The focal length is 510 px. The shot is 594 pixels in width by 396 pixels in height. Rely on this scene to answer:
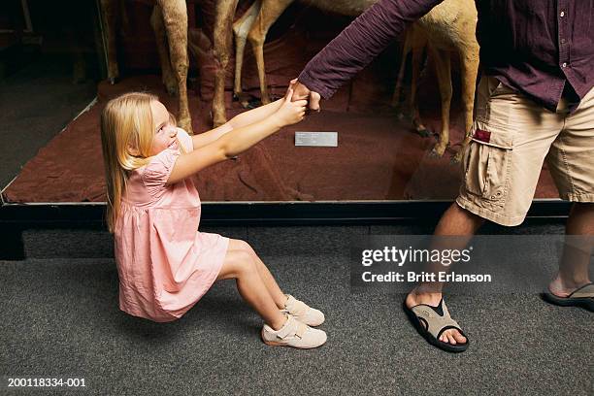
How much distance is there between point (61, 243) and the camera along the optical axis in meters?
2.52

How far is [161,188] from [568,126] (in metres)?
1.41

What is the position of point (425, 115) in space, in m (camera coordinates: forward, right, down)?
(2.51, 0.63, -0.40)

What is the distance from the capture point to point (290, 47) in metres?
2.33

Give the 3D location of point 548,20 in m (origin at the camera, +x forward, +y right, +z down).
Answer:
(1.58, 0.77, -0.54)

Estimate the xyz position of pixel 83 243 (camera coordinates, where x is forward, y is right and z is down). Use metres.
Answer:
(2.53, -1.05, 0.22)

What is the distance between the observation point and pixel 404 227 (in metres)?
2.58

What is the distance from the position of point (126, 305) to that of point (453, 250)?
1245mm

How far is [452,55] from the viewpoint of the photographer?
239 cm

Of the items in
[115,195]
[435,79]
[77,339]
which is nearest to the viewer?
[115,195]

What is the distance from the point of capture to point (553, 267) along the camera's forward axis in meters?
2.49

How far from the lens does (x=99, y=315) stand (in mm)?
2172

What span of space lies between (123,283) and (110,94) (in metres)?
1.01

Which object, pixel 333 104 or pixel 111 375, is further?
pixel 333 104

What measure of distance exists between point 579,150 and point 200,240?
4.55 feet

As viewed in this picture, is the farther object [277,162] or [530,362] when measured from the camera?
[277,162]

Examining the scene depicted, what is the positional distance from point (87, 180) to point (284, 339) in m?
1.25

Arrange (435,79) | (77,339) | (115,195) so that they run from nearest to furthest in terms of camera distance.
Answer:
(115,195) → (77,339) → (435,79)

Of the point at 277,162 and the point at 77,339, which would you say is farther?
the point at 277,162

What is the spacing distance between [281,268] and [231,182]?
1.58 ft

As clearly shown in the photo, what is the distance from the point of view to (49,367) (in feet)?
6.23

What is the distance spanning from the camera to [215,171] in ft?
8.17

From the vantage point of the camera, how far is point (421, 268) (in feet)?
7.79
